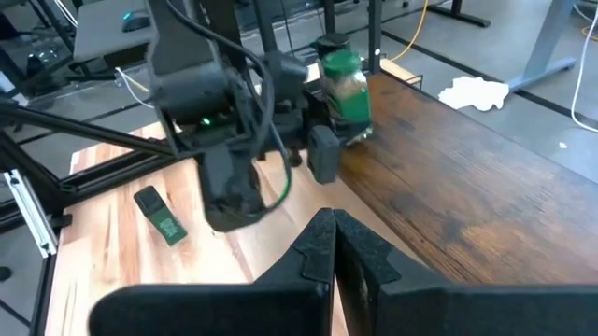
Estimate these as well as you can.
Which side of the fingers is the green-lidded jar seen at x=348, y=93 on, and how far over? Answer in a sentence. Compared with the fingertips, the green-lidded jar seen at x=348, y=93 sits off to the side by 1.5 inches to the right.
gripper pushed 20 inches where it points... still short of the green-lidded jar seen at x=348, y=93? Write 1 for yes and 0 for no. 0
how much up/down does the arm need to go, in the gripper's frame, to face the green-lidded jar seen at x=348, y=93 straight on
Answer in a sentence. In the end effector's frame, the green-lidded jar seen at x=348, y=93's up/down displacement from the approach line is 0.6 inches up.
